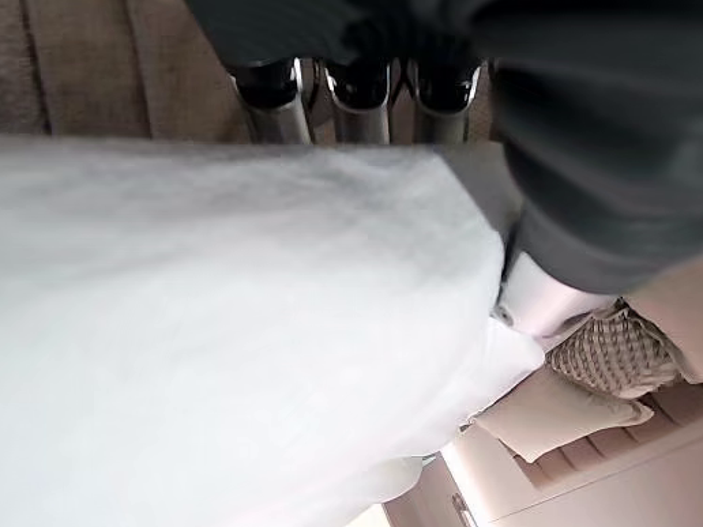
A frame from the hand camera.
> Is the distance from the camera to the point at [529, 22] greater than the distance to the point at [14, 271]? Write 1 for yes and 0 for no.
0
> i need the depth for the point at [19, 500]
3.5 inches.
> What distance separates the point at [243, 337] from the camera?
4.4 inches.
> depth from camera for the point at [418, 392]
5.1 inches.
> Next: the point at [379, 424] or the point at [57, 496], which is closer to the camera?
The point at [57, 496].
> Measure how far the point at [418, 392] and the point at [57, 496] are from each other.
3.7 inches.
